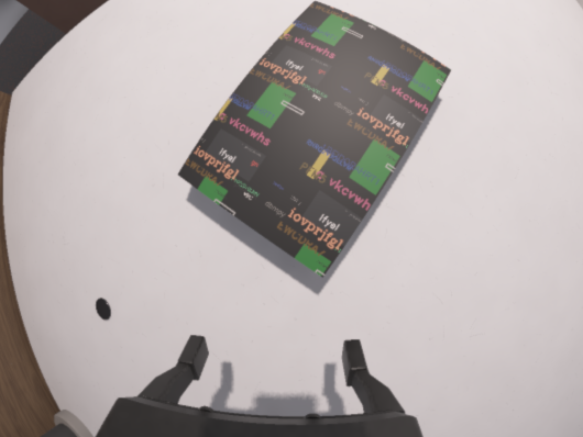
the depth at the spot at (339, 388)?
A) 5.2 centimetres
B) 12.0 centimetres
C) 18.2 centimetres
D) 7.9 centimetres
C) 18.2 centimetres
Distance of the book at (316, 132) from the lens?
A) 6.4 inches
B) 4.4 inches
A) 6.4 inches
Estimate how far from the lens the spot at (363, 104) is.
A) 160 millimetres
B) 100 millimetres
A) 160 millimetres
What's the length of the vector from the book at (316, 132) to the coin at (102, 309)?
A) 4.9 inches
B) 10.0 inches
B) 10.0 inches
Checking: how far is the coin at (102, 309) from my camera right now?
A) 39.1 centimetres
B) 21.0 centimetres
B) 21.0 centimetres
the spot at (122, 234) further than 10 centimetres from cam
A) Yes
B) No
A) Yes
